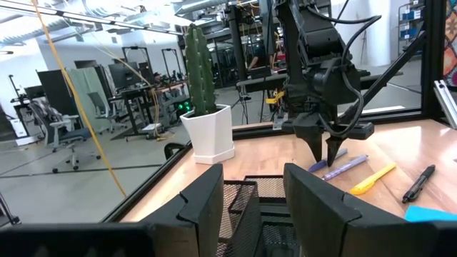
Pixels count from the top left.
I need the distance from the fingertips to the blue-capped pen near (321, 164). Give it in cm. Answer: 44.9
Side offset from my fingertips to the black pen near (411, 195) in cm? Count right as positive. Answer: 27.2
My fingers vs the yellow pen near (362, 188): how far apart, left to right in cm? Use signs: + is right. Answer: 21.9
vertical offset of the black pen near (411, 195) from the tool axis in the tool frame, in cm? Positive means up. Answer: -16.1
